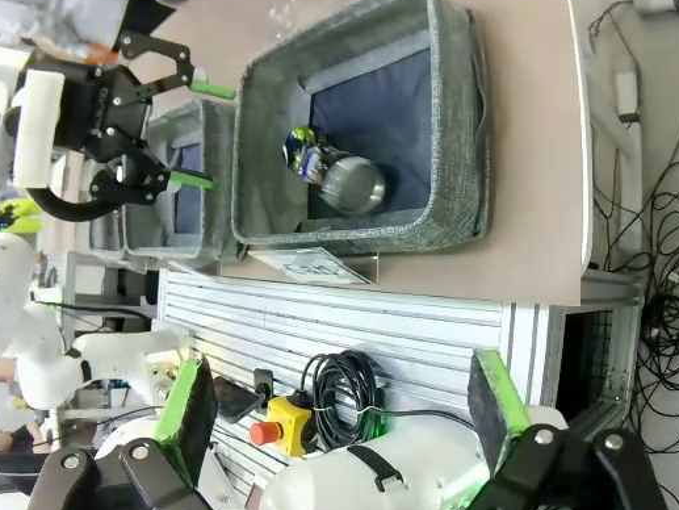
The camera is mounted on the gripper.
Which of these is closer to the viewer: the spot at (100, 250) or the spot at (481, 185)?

The spot at (481, 185).

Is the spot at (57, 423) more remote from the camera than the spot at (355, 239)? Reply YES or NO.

YES.

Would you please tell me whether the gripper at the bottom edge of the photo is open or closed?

The gripper is open, with its two fingers spread well apart.

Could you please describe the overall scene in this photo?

The photo shows a robot workstation with grey fabric bins on a brown tabletop, and the larger bin holds a shiny metallic item and a colorful one. Black robot grippers with green fingertips are visible, along with white robot arms. Beside the table there is a ridged metal surface with a coiled black cable and a yellow box with a red button.

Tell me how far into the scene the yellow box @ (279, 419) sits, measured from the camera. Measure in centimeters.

72.3 centimetres.

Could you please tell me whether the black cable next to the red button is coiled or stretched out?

Most of the cable is bundled in a coil.

